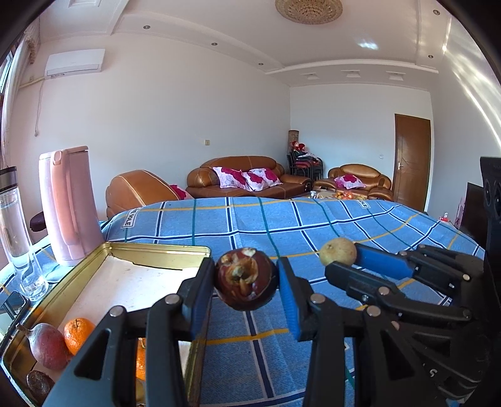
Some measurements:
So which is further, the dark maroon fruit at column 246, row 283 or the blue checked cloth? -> the blue checked cloth
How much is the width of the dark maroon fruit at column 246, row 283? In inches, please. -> approx. 1.4 inches
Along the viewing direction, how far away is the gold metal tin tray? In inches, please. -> approx. 10.6 inches
